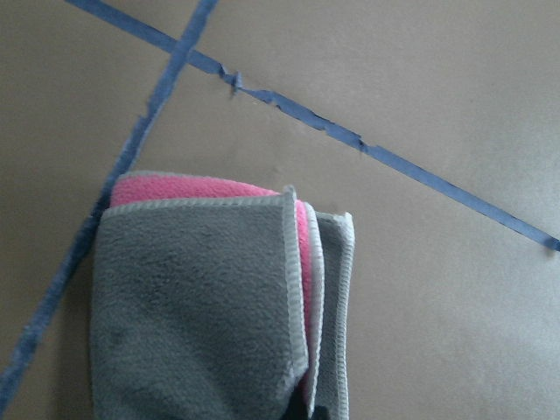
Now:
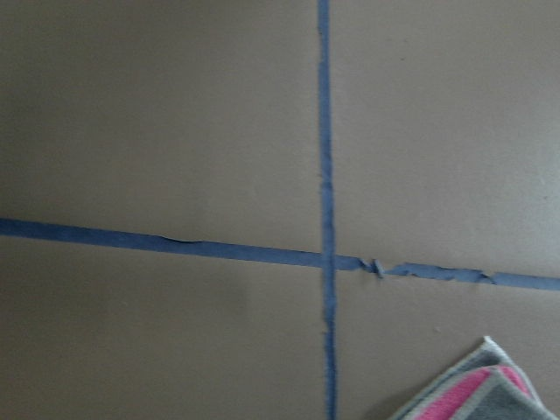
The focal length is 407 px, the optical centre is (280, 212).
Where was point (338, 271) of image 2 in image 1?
[188, 66]
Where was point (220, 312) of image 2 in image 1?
[28, 46]
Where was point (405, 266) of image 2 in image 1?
[272, 94]
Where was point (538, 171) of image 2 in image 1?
[474, 72]
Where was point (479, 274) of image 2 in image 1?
[356, 138]
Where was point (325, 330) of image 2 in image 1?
[143, 114]
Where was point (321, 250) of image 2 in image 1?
[179, 38]
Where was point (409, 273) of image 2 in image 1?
[273, 103]
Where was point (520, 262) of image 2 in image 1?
[410, 147]
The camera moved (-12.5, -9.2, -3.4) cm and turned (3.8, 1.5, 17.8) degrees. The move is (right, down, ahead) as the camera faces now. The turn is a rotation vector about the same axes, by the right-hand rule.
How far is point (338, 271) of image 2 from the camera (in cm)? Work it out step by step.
In image 1: (188, 66)
Lens distortion: small
Without the rotation = (188, 66) rotated by (-3.8, -1.5, -17.8) degrees = (143, 130)
Parallax in x = 143 - 338 = -195 px
Pixels from centre = 143 - 280 = -137 px
Depth = (focal length * move right - pixels from centre * move ahead) / parallax = (407 * (-12.5) - (-137) * (-3.4)) / (-195) = (-5087.5 - 465.8) / (-195) = -5553.3 / (-195) = 28.5 cm
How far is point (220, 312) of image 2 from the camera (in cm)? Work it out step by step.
In image 1: (28, 46)
Lens distortion: small
Without the rotation = (28, 46) rotated by (-3.8, -1.5, -17.8) degrees = (-17, 159)
Parallax in x = -17 - 220 = -237 px
Pixels from centre = -17 - 280 = -297 px
Depth = (focal length * move right - pixels from centre * move ahead) / parallax = (407 * (-12.5) - (-297) * (-3.4)) / (-237) = (-5087.5 - 1009.8) / (-237) = -6097.3 / (-237) = 25.7 cm
